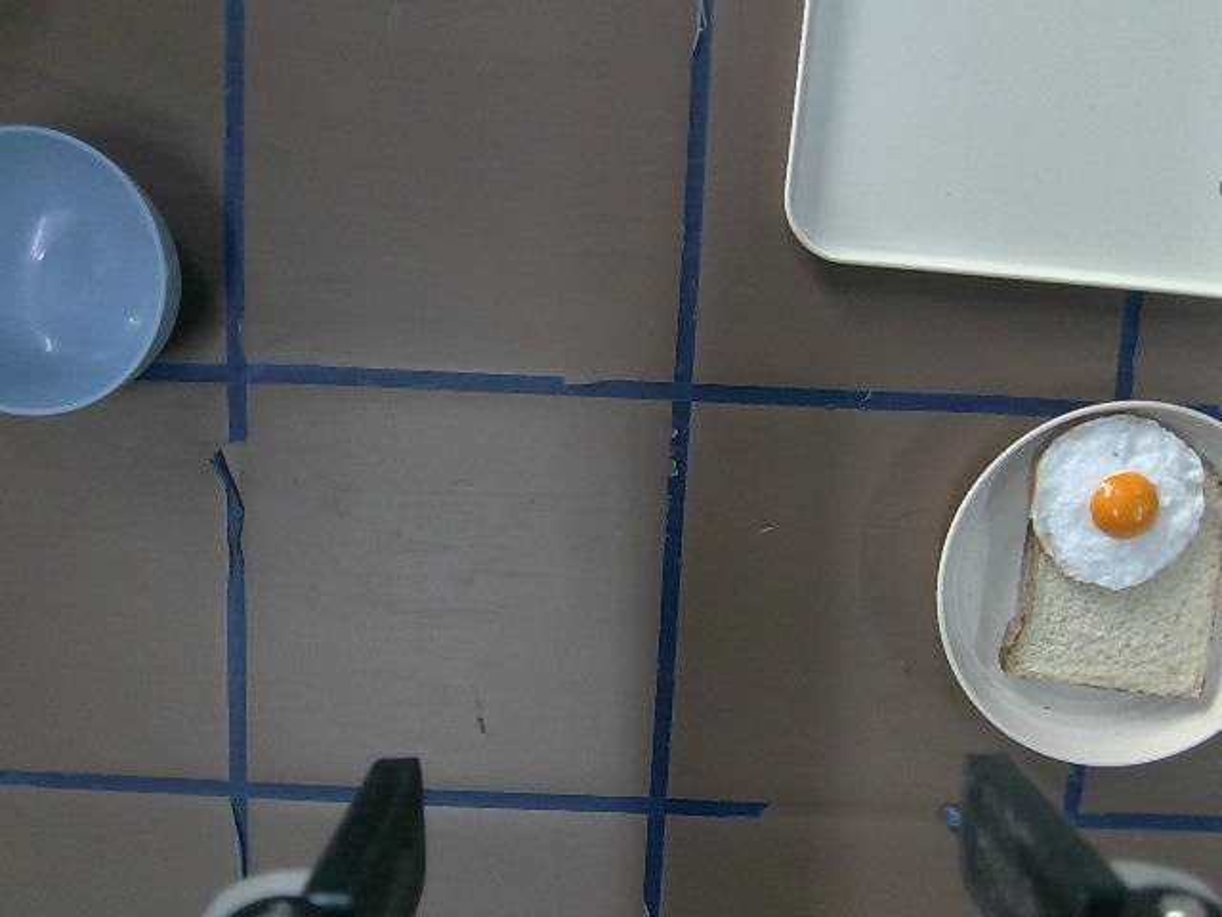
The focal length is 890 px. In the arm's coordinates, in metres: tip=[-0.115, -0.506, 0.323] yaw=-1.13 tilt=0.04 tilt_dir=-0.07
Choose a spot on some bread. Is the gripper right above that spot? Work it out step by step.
Bread: at (1138, 639)
Where the gripper would land: (632, 517)
Error right in the picture ≈ 0.275 m
Error up in the picture ≈ -0.070 m
Picture right, in the arm's axes = (cos(yaw), sin(yaw)) = (cos(-1.13), sin(-1.13)) = (0.427, -0.904)
Picture up, in the arm's axes = (-sin(yaw), cos(yaw)) = (0.904, 0.427)
Move = error right × picture right + error up × picture up = 0.275 × (0.427, -0.904) + (-0.070) × (0.904, 0.427) = (0.054, -0.278) m
New position = tip + move = (-0.115, -0.506) + (0.054, -0.278) = (-0.061, -0.784) m
Distance to move = √(0.054² + (-0.278)²) = 0.283 m
Lined up (within 0.02 m)? 0.283 ≥ 0.02, so no
